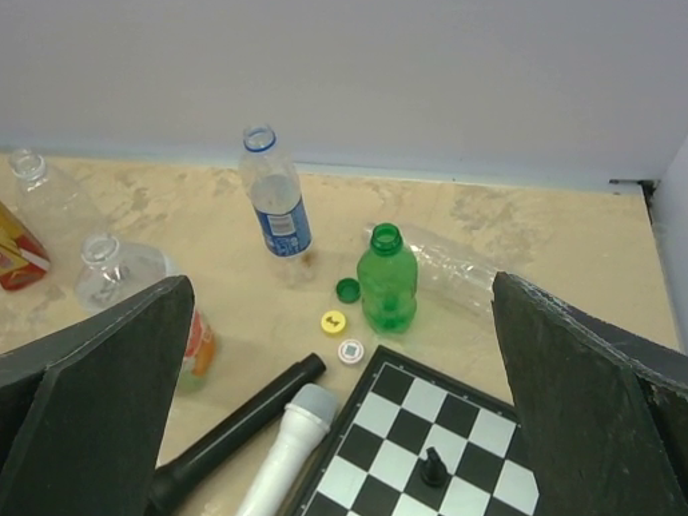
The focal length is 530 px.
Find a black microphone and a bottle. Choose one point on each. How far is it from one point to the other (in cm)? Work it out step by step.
Black microphone: pixel (175, 479), depth ≈ 48.0 cm
Bottle: pixel (389, 262), depth ≈ 50.6 cm
Offset across the image ≈ 28.0 cm
Depth offset = 50.6 - 48.0 = 2.6 cm
Total distance = √(offset across the image² + depth offset²) = √(28.0² + 2.6²) = 28.1 cm
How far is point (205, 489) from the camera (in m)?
0.511
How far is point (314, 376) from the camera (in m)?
0.557
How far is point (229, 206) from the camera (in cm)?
75.1
